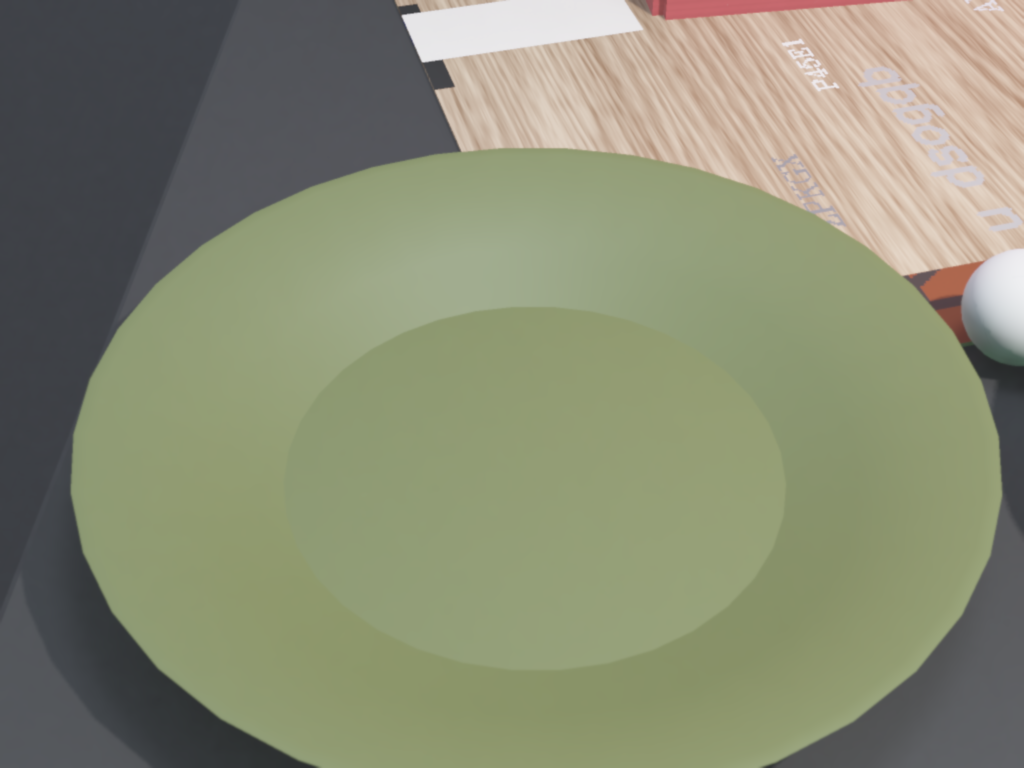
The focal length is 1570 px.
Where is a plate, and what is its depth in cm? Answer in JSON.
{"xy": [536, 469], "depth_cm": 34.0}
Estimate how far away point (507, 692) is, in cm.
29.3
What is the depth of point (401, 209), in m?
0.386
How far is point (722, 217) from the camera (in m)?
0.382
